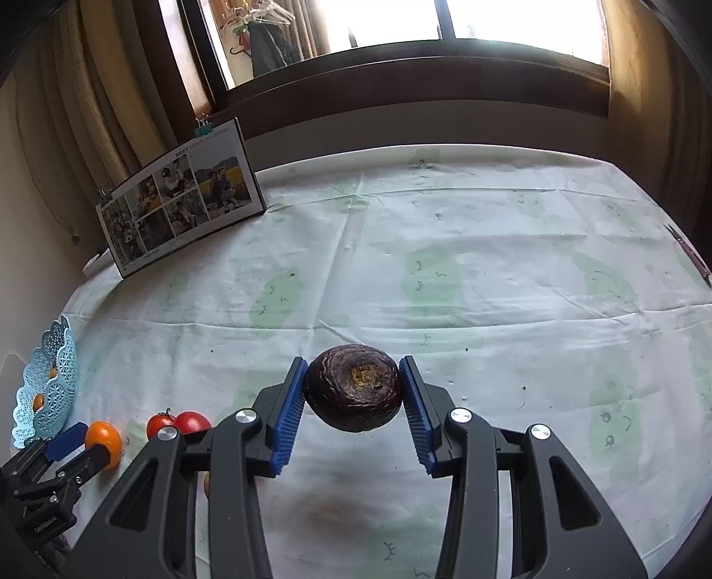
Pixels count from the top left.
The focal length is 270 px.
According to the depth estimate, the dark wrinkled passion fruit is 10 cm from the camera.
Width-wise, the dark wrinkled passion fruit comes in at 4 cm.
